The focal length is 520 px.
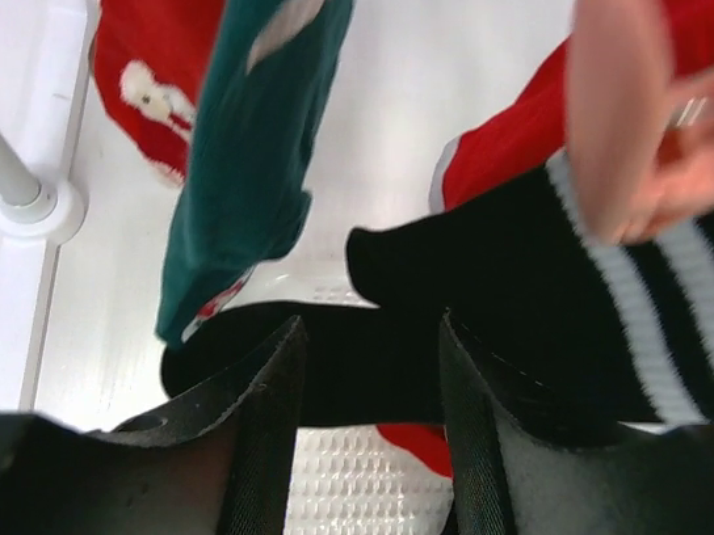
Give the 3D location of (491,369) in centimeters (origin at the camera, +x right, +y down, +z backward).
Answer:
(2.6, 2.0, -10.1)

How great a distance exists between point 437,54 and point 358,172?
0.159 metres

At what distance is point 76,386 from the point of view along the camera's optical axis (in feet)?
1.213

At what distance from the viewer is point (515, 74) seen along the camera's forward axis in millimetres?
524

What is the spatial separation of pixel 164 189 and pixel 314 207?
121 mm

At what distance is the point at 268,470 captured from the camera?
0.307 ft

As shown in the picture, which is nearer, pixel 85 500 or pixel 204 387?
pixel 85 500

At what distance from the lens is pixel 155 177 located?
1.371ft

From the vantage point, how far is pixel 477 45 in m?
0.521

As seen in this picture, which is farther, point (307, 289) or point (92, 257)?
point (92, 257)

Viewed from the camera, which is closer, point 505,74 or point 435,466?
point 435,466

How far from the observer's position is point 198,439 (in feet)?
0.212

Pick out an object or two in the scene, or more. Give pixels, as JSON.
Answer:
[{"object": "red sock", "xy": [158, 34]}, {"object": "dark teal sock", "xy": [256, 152]}]

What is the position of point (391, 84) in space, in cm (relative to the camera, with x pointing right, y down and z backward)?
(3.3, -17.5, -48.7)

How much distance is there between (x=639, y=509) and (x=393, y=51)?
1.682 ft

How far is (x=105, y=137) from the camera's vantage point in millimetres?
418

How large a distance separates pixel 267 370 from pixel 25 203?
340 millimetres

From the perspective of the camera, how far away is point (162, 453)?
51mm
